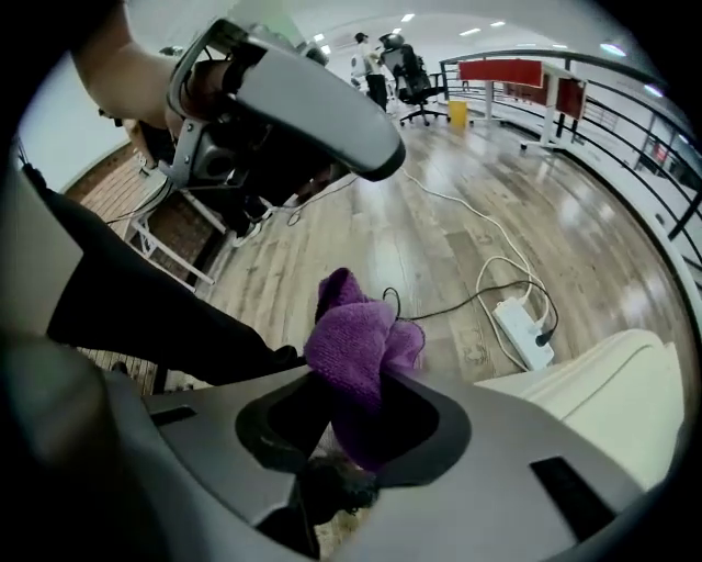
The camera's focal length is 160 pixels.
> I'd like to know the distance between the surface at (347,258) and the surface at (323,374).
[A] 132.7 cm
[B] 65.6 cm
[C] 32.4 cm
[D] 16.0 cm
[B]
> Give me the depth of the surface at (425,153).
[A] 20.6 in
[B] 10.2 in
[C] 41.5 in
[C]
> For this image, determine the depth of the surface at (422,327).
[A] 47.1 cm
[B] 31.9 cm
[A]
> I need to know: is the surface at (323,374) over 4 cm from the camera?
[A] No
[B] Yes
[B]
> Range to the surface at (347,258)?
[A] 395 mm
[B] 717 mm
[B]
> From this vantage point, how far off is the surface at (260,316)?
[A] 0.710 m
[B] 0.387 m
[A]
